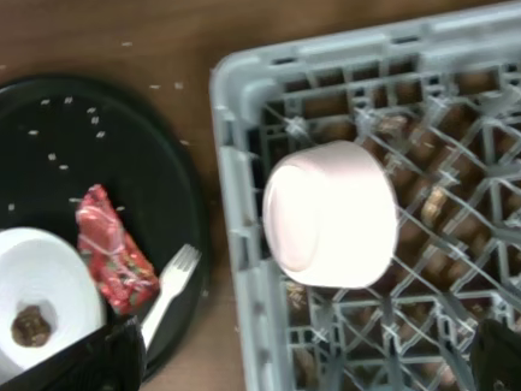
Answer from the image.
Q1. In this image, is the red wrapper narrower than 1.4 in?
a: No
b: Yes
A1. a

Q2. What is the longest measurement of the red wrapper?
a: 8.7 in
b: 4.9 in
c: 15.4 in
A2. b

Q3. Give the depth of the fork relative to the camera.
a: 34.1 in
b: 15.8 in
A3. b

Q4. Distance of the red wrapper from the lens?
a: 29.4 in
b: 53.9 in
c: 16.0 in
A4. c

